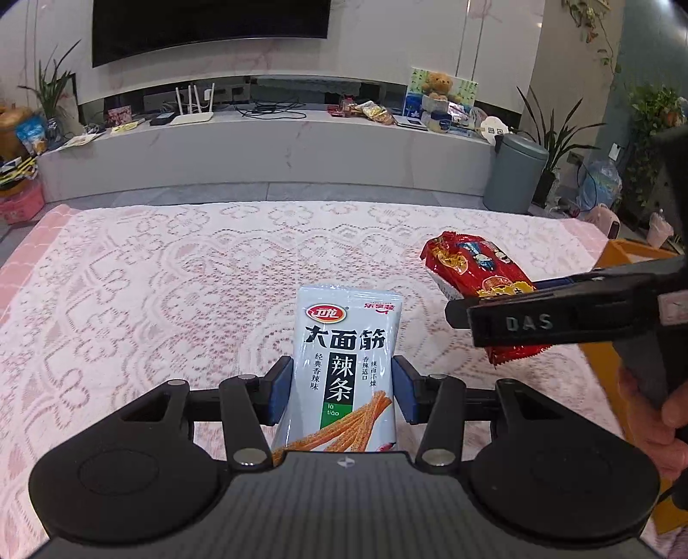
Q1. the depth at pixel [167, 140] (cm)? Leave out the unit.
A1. 118.0

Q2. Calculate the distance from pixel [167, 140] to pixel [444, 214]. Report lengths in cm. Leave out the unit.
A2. 132.2

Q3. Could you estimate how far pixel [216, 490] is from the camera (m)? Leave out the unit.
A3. 0.049

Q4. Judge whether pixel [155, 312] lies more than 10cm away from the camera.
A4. Yes

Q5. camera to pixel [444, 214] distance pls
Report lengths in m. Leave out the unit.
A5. 0.471

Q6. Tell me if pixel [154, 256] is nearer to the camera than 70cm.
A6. Yes

